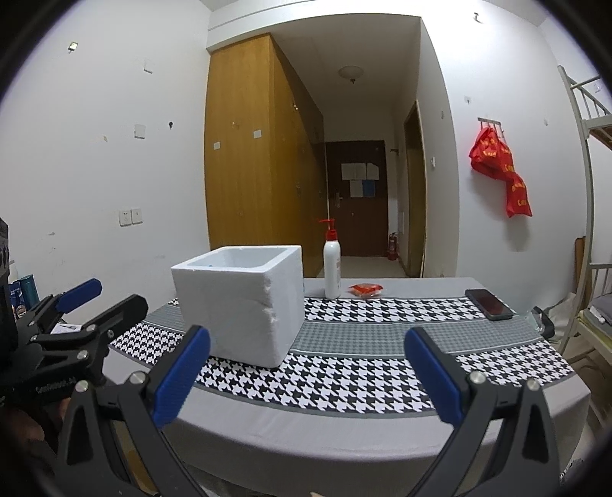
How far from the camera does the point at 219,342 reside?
34.8 centimetres

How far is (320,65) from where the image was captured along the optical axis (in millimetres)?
1944

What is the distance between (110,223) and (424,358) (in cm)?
138.9

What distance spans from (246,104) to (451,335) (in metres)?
1.90

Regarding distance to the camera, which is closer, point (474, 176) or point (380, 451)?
point (380, 451)

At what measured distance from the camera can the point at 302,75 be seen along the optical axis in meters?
2.17

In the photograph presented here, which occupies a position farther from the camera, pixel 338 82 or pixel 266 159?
pixel 338 82

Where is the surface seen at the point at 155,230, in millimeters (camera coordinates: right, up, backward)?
(-951, 189, -1252)

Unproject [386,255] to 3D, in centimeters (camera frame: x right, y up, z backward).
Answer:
(141.2, 8.3, -398.3)

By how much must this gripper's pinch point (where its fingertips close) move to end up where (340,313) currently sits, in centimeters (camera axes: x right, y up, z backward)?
(7.6, -8.3, -38.7)

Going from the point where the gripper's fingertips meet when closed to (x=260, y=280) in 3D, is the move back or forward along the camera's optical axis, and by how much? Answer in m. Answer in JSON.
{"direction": "forward", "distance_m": 0.169}

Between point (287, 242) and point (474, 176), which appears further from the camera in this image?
point (287, 242)

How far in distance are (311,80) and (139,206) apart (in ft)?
8.25

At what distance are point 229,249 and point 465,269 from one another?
1.48 metres

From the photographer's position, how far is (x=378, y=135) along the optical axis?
139.08 inches

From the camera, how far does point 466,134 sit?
1.09 meters

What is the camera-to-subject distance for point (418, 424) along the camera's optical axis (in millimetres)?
203

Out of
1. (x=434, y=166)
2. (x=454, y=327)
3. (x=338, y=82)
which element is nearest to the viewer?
(x=454, y=327)

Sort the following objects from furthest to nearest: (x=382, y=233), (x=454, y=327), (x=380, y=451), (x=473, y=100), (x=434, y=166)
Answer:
1. (x=382, y=233)
2. (x=434, y=166)
3. (x=473, y=100)
4. (x=454, y=327)
5. (x=380, y=451)

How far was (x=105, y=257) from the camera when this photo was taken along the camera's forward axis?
0.89 m

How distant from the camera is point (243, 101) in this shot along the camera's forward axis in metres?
1.48

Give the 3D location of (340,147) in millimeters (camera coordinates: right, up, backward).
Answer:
(603, 1980, -3748)

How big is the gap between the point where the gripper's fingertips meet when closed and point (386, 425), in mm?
200

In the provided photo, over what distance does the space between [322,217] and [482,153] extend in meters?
2.66

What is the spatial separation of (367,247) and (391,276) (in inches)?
44.62

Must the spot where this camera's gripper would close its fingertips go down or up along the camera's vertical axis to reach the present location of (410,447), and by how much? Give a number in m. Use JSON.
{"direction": "down", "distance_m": 0.165}

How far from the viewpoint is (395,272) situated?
3.16 metres
